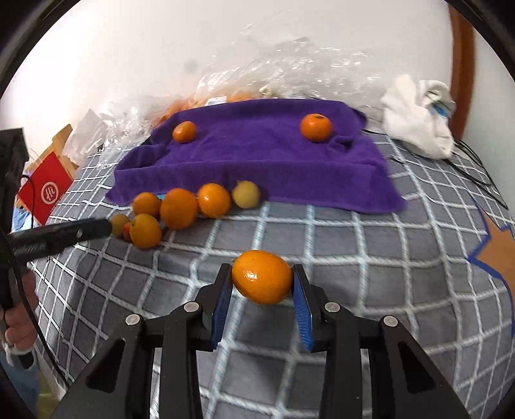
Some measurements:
depth at the orange at (261, 275): 4 inches
depth at the yellow fruit at (145, 231): 6 inches
depth at the grey checked cloth: 5 inches
